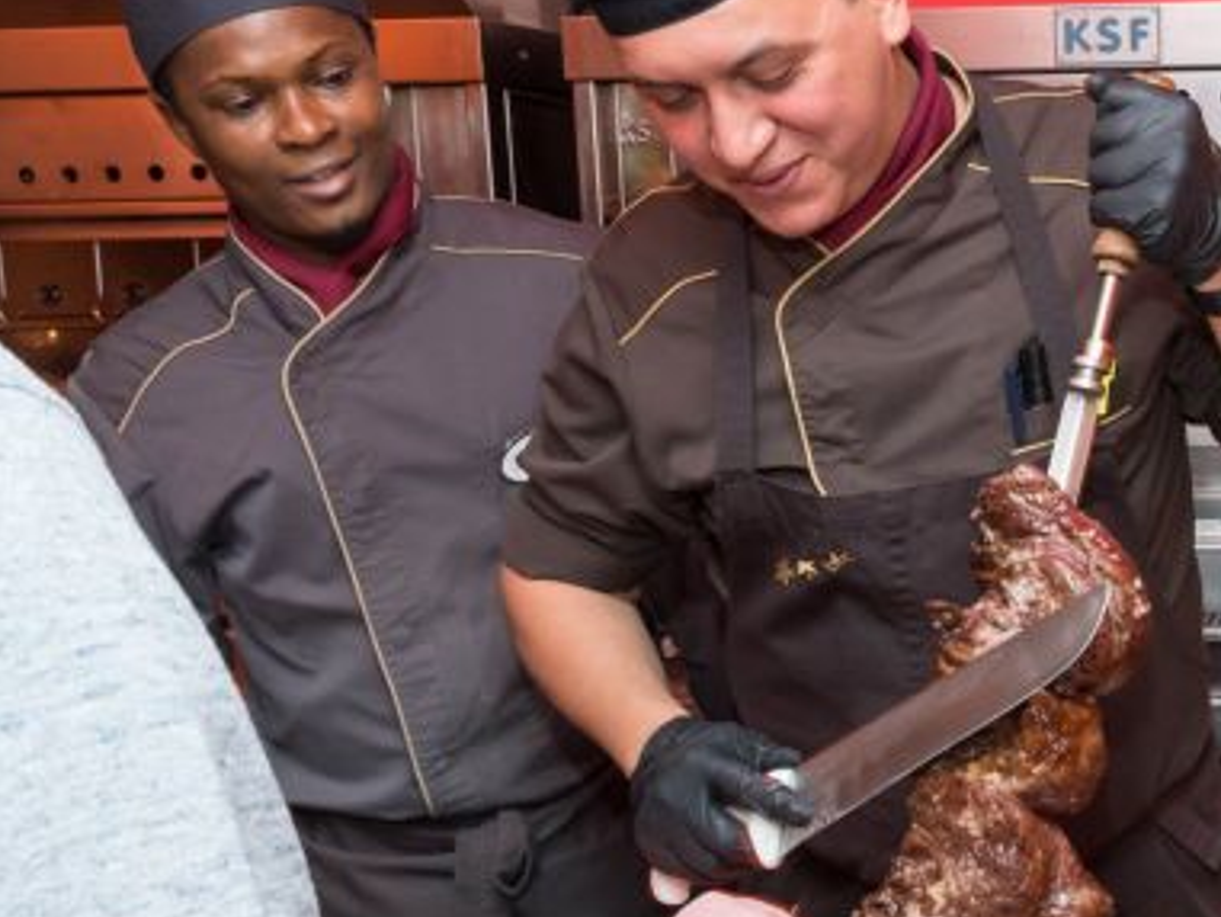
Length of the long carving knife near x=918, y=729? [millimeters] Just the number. 354
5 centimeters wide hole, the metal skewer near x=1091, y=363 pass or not Yes
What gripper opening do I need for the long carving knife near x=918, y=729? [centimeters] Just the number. 4.1
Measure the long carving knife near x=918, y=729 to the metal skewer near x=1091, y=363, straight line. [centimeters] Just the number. 28.6
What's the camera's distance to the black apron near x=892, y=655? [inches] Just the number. 97.5
